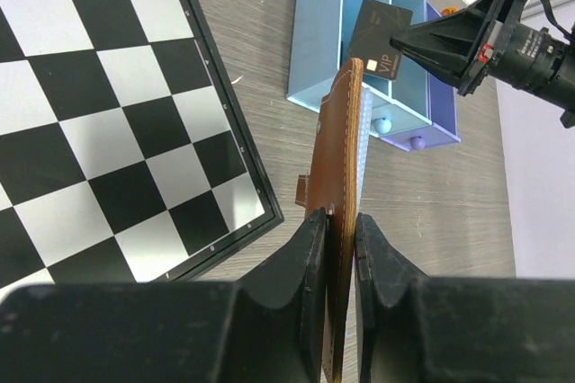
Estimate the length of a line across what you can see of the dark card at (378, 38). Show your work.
True span ≈ 7.6 cm
Opposite edges: (369, 74), (388, 3)
Apparent span = √((388 − 369)² + (74 − 3)²) = 73 px
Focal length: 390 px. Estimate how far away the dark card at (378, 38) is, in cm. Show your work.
Depth = focal length × true span / apparent span = 390 × 7.6 / 73 = 40.6 cm
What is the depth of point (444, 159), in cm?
62.1
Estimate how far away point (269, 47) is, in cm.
37.0
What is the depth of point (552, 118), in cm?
80.3
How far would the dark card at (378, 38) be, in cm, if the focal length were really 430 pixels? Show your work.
Depth = focal length × true span / apparent span = 430 × 7.6 / 73 = 44.8 cm
